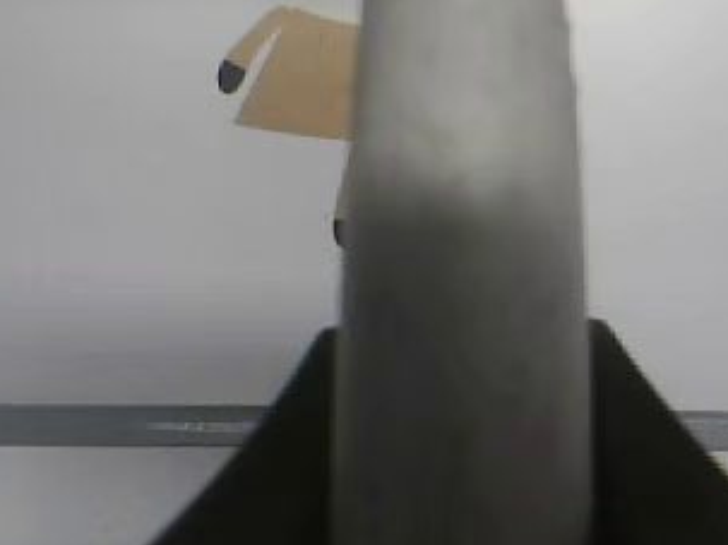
Where along the depth axis is point (x=66, y=159), counting from the camera? Reply in plain English. Maybe 239 millimeters.
How far away from the viewer does point (x=61, y=541) sit? Reply in plain English. The camera is 253 millimeters from point (x=61, y=541).
From this vantage point, how far off is point (x=315, y=20)? Reply in plain English. 233 millimeters, roughly.
